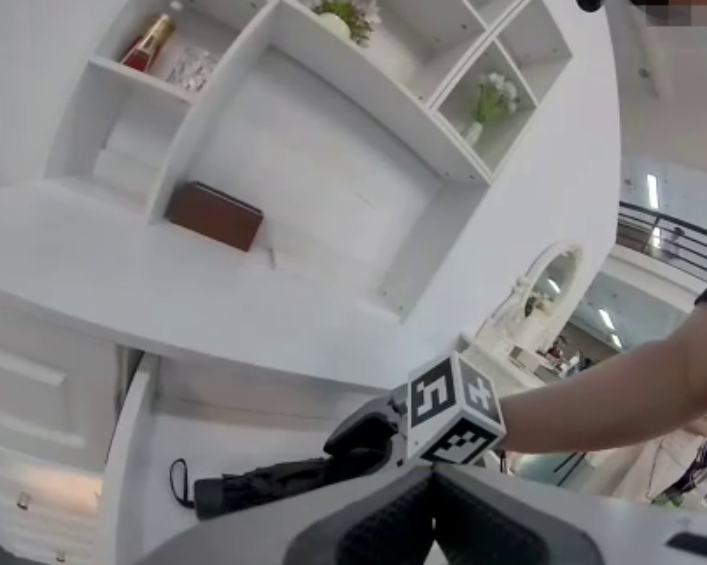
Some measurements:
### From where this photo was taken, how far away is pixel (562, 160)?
Around 42.0 inches.

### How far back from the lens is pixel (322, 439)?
Around 15.8 inches.

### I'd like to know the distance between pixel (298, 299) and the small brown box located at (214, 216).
Around 12.1 inches.

